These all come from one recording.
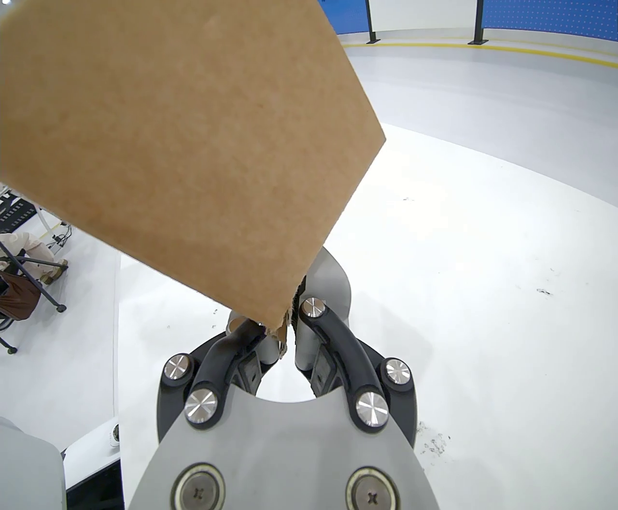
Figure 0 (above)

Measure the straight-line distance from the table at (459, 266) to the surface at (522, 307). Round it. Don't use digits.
six centimetres
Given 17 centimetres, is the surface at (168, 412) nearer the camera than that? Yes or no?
yes
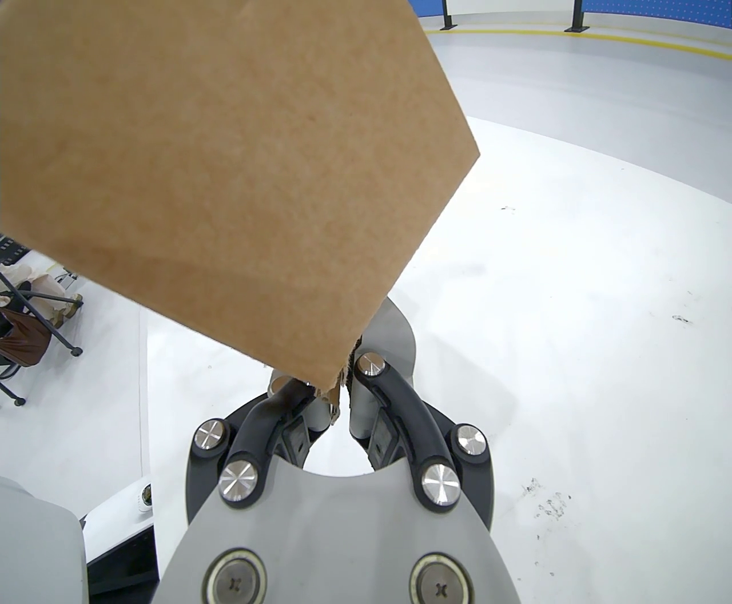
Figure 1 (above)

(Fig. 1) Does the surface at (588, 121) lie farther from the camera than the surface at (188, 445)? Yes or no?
yes
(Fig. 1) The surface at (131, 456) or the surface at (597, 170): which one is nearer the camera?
the surface at (597, 170)
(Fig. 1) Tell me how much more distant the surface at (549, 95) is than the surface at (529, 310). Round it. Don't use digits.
one hundred nineteen centimetres
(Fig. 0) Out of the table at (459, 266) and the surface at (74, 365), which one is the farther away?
the surface at (74, 365)
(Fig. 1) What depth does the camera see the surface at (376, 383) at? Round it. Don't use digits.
nine centimetres
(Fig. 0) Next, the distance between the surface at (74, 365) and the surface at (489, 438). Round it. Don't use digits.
one hundred eighty-three centimetres
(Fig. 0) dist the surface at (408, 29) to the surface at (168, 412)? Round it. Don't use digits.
three hundred sixty-four centimetres
